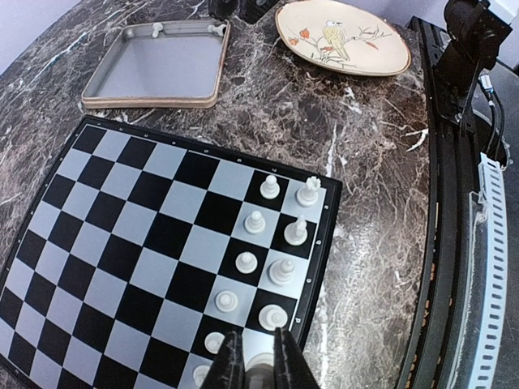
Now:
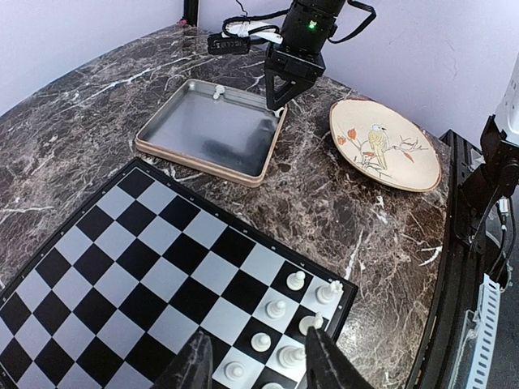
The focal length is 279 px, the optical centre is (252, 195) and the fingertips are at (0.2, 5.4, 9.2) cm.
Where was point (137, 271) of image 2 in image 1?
[106, 223]
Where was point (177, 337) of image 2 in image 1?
[158, 278]
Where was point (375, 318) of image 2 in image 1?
[370, 214]
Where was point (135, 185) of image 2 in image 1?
[89, 141]
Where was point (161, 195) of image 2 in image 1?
[116, 142]
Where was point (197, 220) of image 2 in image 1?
[155, 154]
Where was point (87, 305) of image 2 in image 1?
[68, 274]
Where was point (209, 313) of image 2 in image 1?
[186, 244]
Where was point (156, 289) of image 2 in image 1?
[128, 236]
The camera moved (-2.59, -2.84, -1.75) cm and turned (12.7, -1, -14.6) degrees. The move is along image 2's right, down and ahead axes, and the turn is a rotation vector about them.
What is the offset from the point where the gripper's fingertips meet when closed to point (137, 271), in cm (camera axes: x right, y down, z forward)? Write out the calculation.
Same point in image 1: (106, 223)
Lens distortion: too large to triangulate
Depth by eye ≈ 22.8 cm
Right of the camera ≈ -10.3 cm
Down from the camera ≈ 6.7 cm
Offset = (right, down, depth) − fingertips = (-10.3, 6.7, 22.8) − (0.2, 5.4, 9.2) = (-10.5, 1.3, 13.6) cm
Between the fingers? no
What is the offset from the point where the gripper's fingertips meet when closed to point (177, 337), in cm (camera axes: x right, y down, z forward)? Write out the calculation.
Same point in image 1: (158, 278)
Lens distortion: noticeable, but triangulation still works here
Without the rotation = (158, 278) rotated by (-12.7, 1, 14.6) degrees = (128, 320)
Disparity in x = 128 − 177 = -49 px
Pixels from centre = 128 − 252 = -124 px
Depth = (focal length × move right − pixels from centre × move ahead) / disparity = (279 × (-2.59) − (-124) × (-1.75)) / (-49) = (-722.61 − 217) / (-49) = -939.61 / (-49) = 19.2 cm
Right of the camera ≈ -5.8 cm
Down from the camera ≈ 11.0 cm
Offset = (right, down, depth) − fingertips = (-5.8, 11.0, 19.2) − (0.2, 5.4, 9.2) = (-6.0, 5.6, 10.0) cm
Between the fingers? no
